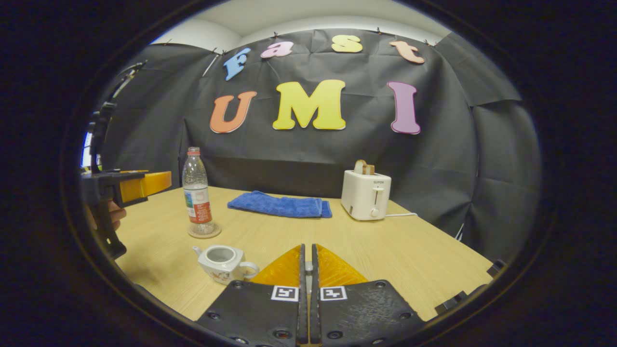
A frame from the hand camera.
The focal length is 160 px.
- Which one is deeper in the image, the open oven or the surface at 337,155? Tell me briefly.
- I can't see the open oven here.
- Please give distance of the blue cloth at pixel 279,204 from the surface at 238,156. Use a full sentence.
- From the blue cloth at pixel 279,204 to the surface at 238,156 it is 44.5 cm.
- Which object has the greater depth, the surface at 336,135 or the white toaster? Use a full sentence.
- Of the surface at 336,135 and the white toaster, the one sitting further away is the surface at 336,135.
